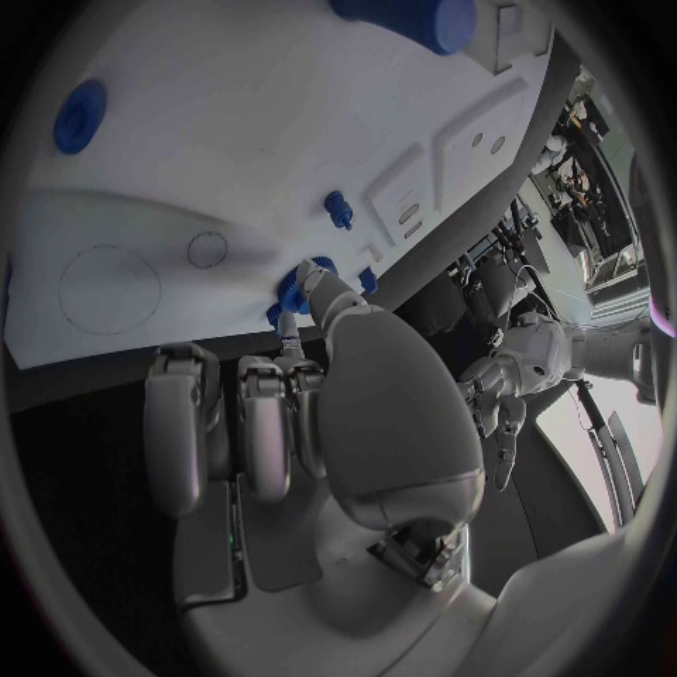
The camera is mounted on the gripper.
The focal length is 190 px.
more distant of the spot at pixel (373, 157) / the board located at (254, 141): the spot at pixel (373, 157)
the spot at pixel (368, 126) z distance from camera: 72 mm
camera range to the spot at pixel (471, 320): 2143 mm
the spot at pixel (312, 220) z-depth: 112 mm
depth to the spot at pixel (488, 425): 207 mm
